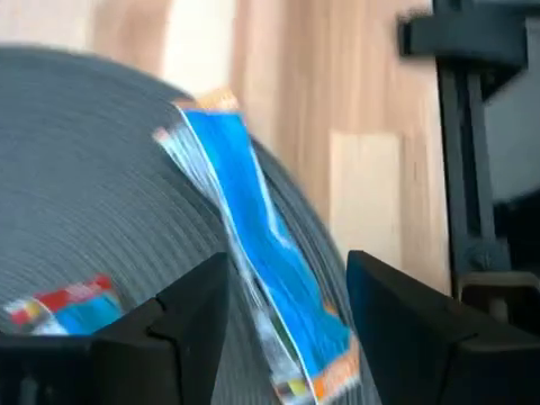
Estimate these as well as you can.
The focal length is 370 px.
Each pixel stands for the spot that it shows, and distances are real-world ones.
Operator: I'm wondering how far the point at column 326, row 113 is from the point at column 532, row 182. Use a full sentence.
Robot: Between the point at column 532, row 182 and the point at column 326, row 113, the distance is 4.0 inches.
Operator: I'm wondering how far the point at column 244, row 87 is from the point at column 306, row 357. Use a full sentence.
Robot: Between the point at column 306, row 357 and the point at column 244, row 87, the distance is 5.1 inches.
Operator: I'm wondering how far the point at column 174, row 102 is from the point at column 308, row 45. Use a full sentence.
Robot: Between the point at column 308, row 45 and the point at column 174, row 102, the distance is 3.0 inches.
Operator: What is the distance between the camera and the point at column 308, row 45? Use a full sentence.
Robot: The camera depth at the point at column 308, row 45 is 7.5 inches.
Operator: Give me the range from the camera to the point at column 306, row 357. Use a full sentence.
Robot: The point at column 306, row 357 is at a depth of 5.1 inches.
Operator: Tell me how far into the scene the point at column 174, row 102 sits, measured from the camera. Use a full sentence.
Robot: The point at column 174, row 102 sits 7.0 inches from the camera.
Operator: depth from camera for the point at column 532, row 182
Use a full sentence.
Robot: Measured from the camera, the point at column 532, row 182 is 6.8 inches away.
